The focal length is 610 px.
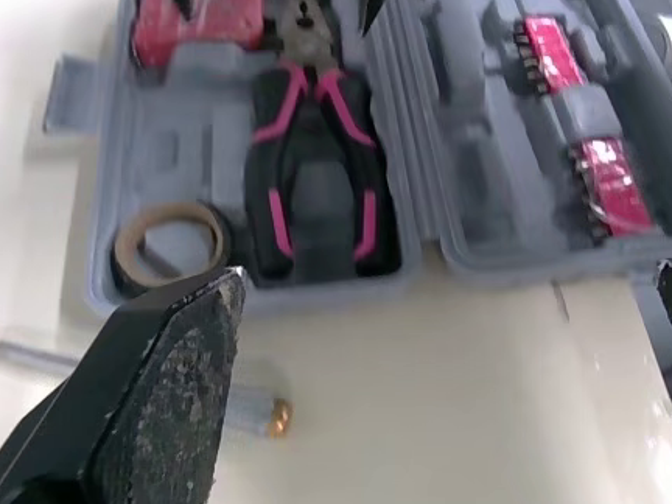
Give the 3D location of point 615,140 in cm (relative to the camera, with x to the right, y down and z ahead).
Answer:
(11.6, -4.6, 24.2)

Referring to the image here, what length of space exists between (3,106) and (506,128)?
0.712 ft

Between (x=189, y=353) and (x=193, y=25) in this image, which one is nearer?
(x=189, y=353)

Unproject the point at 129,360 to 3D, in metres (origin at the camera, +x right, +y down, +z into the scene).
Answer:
(-0.022, 0.012, 0.069)

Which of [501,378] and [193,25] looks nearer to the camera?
[501,378]

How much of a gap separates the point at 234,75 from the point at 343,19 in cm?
5.8

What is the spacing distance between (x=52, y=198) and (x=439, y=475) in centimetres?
17.9

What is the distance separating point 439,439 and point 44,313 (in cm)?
14.5

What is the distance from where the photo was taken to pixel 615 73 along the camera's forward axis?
0.875 ft

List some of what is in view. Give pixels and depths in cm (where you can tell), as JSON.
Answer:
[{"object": "red tape measure", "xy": [195, 5]}, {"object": "pliers", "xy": [268, 175], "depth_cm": 23.7}, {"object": "tape roll", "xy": [170, 248], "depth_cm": 22.5}]

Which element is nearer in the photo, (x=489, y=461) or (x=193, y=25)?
(x=489, y=461)

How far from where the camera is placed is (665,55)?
1.159 ft

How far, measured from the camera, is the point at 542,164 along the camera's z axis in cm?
24.7

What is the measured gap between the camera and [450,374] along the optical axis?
0.701ft

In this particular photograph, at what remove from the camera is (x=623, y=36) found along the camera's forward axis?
27.5cm

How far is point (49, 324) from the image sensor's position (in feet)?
0.736

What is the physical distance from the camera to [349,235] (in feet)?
0.758

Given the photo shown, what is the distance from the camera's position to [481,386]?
0.212 meters
